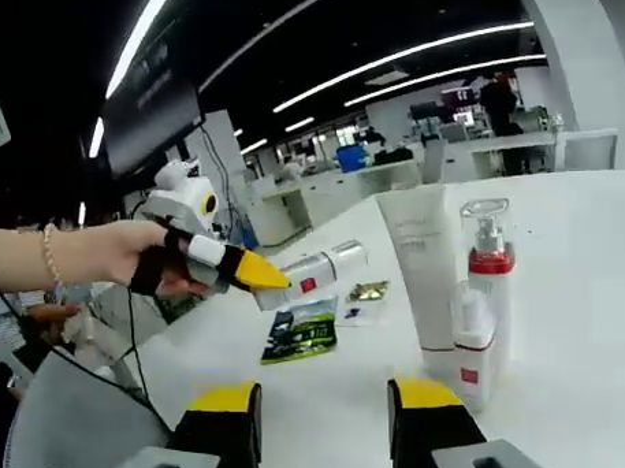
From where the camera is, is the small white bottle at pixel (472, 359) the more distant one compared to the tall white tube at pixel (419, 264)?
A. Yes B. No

B

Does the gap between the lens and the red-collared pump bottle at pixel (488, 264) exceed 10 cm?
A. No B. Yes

B

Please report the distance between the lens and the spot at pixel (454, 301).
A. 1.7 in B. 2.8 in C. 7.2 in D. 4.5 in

C

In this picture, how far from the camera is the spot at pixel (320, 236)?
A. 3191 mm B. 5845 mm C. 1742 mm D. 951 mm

D

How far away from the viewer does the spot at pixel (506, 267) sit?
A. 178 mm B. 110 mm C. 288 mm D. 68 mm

A

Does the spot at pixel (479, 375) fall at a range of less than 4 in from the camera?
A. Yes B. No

B

